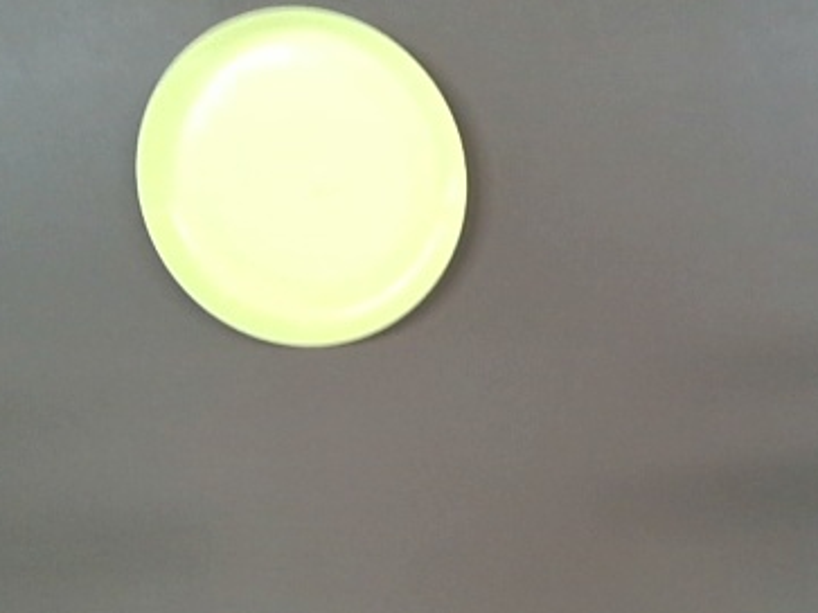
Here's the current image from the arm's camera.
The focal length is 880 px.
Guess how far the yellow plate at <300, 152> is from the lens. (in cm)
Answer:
About 50 cm
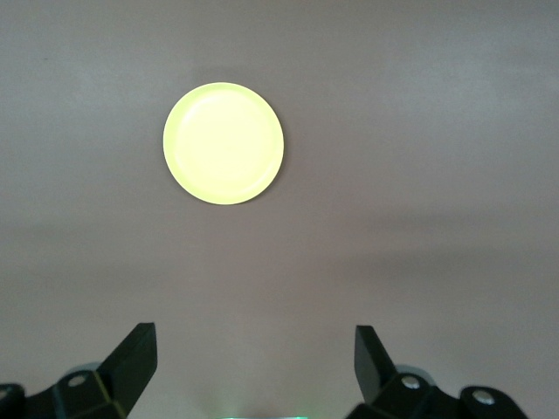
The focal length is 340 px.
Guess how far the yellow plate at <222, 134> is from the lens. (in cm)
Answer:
About 53 cm
